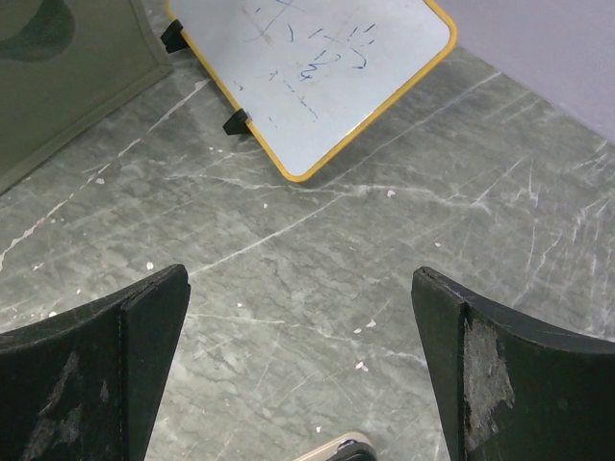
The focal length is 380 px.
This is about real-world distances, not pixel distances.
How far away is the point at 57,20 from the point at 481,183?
43.8cm

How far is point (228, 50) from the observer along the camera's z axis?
16.68 inches

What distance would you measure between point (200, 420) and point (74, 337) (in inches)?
11.77

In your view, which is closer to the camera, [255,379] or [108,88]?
[255,379]

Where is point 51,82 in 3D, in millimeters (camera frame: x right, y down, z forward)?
(-251, -145, 371)

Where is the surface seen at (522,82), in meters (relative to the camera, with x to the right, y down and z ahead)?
(0.290, -0.200, 0.499)

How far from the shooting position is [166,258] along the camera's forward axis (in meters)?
0.38

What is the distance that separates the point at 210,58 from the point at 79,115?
6.23 inches

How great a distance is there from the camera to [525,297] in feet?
1.30

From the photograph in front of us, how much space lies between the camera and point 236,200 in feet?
1.34

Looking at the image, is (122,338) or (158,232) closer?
(122,338)

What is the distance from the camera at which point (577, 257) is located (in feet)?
1.37

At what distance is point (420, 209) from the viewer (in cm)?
42.3

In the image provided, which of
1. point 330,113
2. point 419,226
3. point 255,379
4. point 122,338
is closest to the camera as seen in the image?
point 122,338

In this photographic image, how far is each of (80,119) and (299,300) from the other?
12.35 inches

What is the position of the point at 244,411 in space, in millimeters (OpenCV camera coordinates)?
(-56, 162, 340)

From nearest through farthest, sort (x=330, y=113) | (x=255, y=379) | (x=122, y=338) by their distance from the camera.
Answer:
(x=122, y=338) < (x=255, y=379) < (x=330, y=113)

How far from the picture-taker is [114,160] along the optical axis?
41.5 centimetres

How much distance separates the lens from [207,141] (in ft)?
1.42

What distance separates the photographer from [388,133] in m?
0.46

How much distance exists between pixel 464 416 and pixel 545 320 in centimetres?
36.0

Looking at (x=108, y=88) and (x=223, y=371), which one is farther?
(x=108, y=88)
